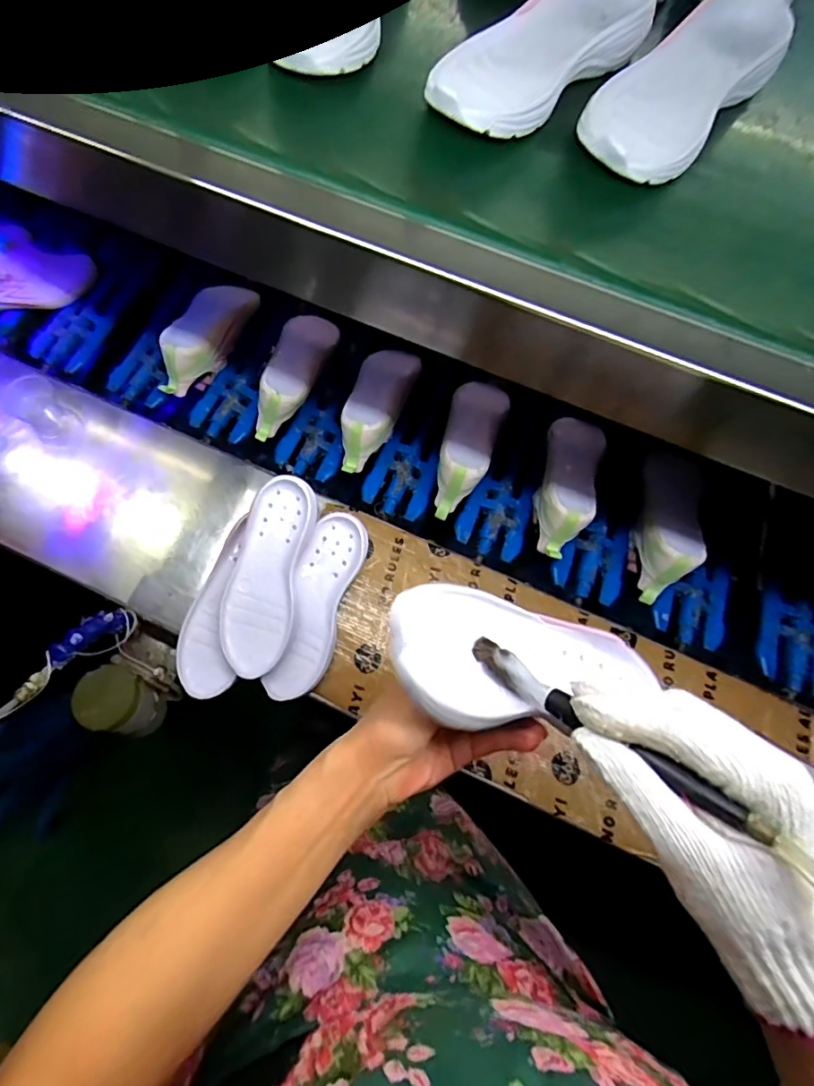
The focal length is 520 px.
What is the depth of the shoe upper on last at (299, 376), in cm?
74.7
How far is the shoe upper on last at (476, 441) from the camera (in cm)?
72.6
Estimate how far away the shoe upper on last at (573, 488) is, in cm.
69.7
